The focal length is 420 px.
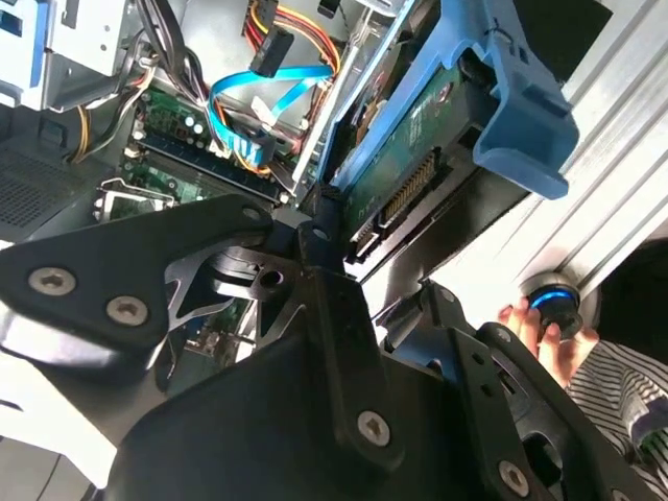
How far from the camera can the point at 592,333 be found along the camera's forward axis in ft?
1.578

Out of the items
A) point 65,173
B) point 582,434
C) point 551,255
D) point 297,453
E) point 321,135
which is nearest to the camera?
point 297,453

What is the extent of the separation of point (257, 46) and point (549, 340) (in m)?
0.416

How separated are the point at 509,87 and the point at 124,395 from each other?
0.317 feet

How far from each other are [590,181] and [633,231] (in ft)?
0.291

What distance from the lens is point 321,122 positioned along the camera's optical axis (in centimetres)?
25.1

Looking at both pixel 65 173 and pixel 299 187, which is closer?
pixel 299 187

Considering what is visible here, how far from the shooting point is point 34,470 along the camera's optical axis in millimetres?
1270

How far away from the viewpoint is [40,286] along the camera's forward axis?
0.211ft

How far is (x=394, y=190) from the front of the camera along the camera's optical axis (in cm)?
11.9

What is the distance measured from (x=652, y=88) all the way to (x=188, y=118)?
42.3 cm

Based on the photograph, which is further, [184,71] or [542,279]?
[542,279]

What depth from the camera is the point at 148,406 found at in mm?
66

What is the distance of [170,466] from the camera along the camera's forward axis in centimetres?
5.3

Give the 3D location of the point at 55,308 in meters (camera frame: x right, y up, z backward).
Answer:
(-0.042, -0.009, -0.062)

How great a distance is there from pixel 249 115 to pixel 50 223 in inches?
7.00

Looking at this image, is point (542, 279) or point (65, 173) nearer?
point (65, 173)

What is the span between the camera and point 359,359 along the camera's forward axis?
2.95 inches

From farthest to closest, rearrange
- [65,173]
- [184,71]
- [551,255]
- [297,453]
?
[551,255], [65,173], [184,71], [297,453]

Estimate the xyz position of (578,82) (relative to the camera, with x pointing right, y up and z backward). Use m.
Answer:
(0.225, 0.151, -0.373)

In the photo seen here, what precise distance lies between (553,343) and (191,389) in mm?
470

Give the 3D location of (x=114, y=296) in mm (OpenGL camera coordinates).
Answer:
(-36, -8, -69)

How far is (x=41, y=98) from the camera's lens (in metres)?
0.229
